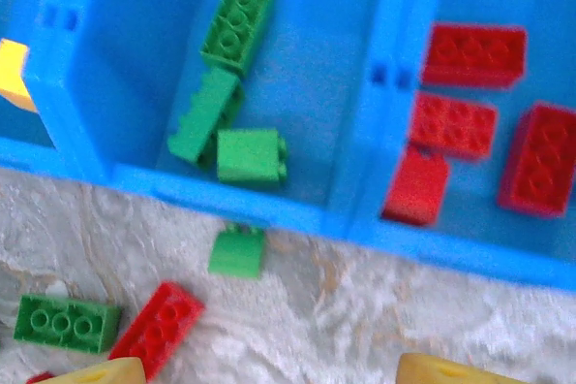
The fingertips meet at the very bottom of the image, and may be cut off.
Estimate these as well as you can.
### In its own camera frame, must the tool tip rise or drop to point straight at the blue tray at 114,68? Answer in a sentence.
From the wrist cam's viewpoint, getting the tool on the blue tray at 114,68 means going up.

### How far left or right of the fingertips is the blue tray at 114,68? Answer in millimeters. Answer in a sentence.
The side-to-side move that centers the gripper on the blue tray at 114,68 is 83 mm to the left.

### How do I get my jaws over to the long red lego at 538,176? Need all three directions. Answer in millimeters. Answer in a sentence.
Your fingertips get to the long red lego at 538,176 if you move the hand 167 mm to the right, 4 mm up and 153 mm forward.

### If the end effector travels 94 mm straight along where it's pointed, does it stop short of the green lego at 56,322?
yes

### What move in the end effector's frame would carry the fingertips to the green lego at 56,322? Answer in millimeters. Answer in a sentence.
Go 144 mm to the left, 93 mm down and 135 mm forward.

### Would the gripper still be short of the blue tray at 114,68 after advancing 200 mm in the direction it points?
no

